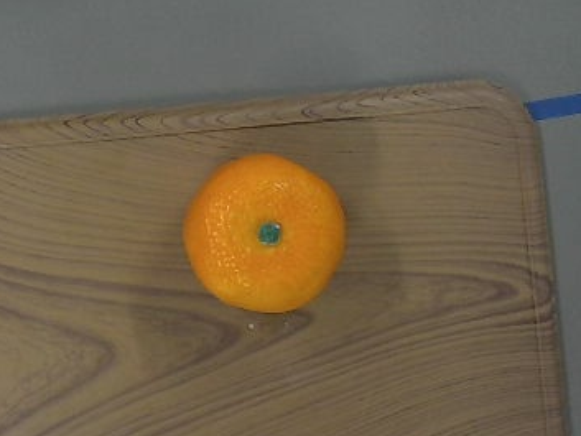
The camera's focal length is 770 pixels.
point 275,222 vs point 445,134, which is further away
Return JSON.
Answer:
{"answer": "point 445,134"}
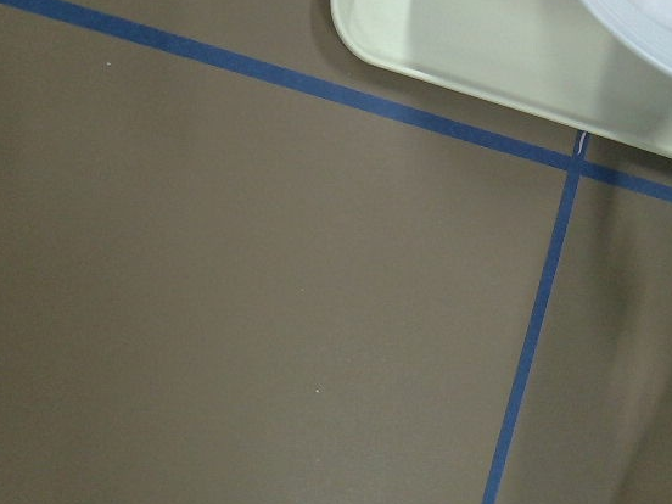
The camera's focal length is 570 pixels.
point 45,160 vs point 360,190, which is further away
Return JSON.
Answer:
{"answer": "point 360,190"}
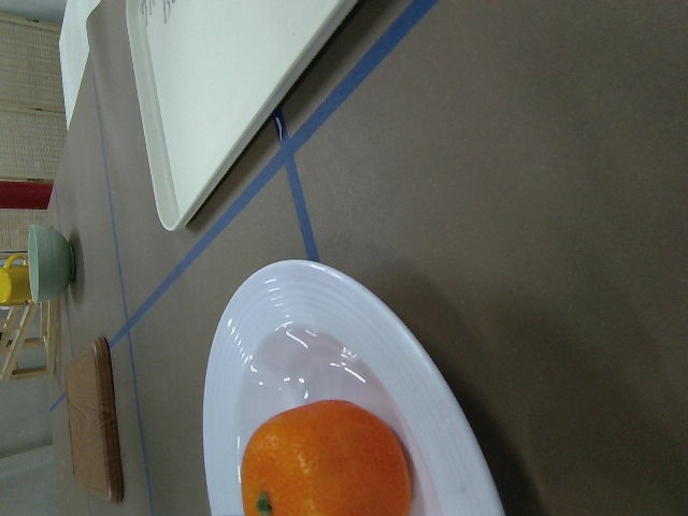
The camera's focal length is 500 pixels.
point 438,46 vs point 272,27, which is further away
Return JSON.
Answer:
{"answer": "point 272,27"}
